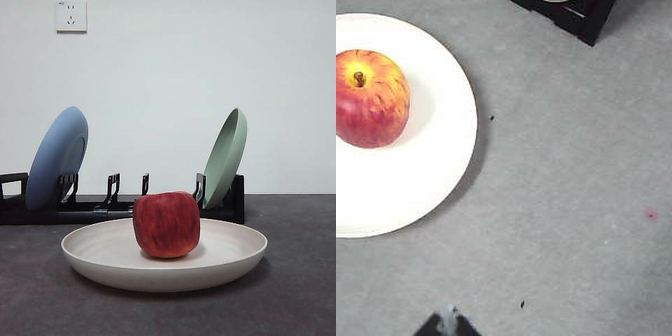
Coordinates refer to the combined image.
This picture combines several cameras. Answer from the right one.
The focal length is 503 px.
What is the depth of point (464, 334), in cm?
10.7
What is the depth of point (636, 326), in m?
0.404
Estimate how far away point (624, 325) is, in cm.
40.4
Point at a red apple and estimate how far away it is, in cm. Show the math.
Pixel: (364, 98)
Endpoints: (362, 49), (362, 148)
Apparent span = 148 − 49 = 99 px
Real span ≈ 7.3 cm
Depth = focal length × real span / apparent span = 503 × 7.3 / 99 = 37.1 cm
